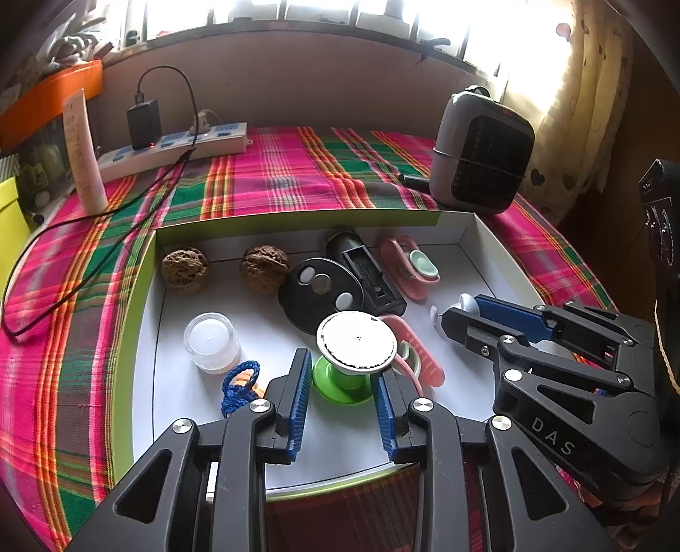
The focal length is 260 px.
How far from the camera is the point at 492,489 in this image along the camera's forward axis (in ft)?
0.15

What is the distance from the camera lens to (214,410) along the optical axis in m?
0.10

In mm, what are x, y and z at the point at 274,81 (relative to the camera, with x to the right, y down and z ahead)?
(-123, -388, 367)

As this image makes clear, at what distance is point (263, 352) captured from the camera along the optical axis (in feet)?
0.43

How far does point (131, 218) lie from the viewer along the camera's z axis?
0.19 meters

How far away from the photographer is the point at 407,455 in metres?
0.07

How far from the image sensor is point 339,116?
1.478 ft

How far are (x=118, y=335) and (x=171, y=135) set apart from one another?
32.2cm

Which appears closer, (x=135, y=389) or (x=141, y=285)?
(x=135, y=389)

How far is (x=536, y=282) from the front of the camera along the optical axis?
20.7 cm

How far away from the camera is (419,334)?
0.496ft

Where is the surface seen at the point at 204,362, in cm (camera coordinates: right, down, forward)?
(-6.4, 3.5, 10.9)

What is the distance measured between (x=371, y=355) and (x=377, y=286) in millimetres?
52

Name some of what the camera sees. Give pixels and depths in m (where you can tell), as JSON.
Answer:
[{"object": "black oval disc", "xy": [321, 295], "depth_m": 0.137}, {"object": "shallow white box", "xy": [145, 340], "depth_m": 0.106}, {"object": "blue braided cord", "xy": [239, 387]}, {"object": "small clear jar", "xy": [211, 342]}, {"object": "black rectangular case", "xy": [370, 278], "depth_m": 0.146}, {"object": "pink-and-green plaid cloth", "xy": [276, 178], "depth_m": 0.250}]

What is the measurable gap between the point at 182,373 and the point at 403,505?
12.8 centimetres

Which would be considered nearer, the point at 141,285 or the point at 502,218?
the point at 141,285

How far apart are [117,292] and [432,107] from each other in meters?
0.65

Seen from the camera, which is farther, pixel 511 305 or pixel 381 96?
pixel 381 96
